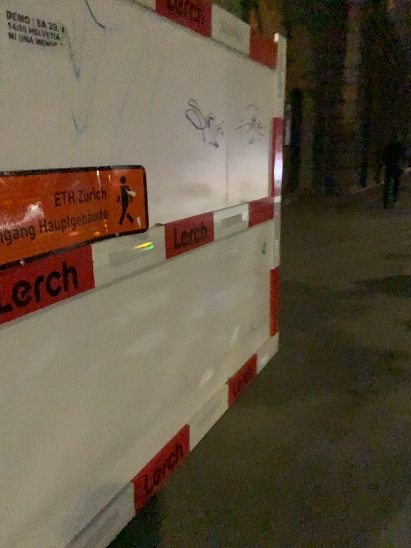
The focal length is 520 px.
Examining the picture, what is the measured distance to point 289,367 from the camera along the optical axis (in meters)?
3.57

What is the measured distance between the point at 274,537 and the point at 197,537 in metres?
0.29

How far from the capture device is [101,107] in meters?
1.74

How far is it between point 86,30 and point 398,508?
2.14 meters

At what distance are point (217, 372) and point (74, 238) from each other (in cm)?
152

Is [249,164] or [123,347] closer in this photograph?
[123,347]

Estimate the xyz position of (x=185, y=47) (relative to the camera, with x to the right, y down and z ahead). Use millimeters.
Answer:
(-86, -974, 2258)

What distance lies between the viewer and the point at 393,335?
4.14 metres

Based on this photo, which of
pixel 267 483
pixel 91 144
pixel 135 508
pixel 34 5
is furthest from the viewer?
pixel 267 483

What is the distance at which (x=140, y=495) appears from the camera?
2.15 meters

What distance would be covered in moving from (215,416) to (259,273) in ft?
3.44

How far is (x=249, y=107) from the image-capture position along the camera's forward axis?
306 centimetres

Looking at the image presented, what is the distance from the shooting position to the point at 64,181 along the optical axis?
62.4 inches

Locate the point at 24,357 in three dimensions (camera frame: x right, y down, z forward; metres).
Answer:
(-0.52, 0.24, 1.52)

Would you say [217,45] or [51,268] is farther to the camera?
[217,45]

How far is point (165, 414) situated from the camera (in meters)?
2.34

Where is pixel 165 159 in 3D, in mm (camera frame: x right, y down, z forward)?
(-166, -479, 2187)

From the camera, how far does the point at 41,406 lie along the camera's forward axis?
1595 millimetres

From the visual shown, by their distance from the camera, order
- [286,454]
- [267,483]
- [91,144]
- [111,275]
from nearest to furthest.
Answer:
[91,144] < [111,275] < [267,483] < [286,454]

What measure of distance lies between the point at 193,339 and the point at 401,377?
1595 millimetres

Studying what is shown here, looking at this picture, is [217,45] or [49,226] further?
[217,45]

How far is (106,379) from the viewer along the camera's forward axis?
1.90 m

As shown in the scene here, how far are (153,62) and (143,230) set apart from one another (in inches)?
25.6
